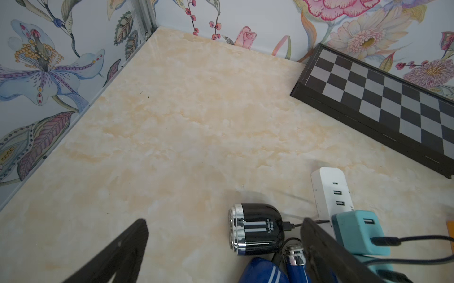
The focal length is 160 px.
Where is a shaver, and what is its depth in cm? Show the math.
Position in the image: (257, 236)
Opposite edges: (230, 229), (282, 227)
Span in the image = sqrt((282 - 230)**2 + (229 - 227)**2) = 52 px
Physical span ~ 6.7 cm
Depth = focal length * physical span / span in the image = 160 * 6.7 / 52 = 20.6 cm
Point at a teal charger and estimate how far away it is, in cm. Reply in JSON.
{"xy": [357, 226], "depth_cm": 17.5}
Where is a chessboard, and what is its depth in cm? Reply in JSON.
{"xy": [395, 111], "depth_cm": 30.3}
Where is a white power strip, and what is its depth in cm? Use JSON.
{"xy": [333, 198], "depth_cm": 22.9}
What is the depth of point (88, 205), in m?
0.222
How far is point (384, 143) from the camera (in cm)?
31.0
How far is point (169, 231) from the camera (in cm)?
21.6
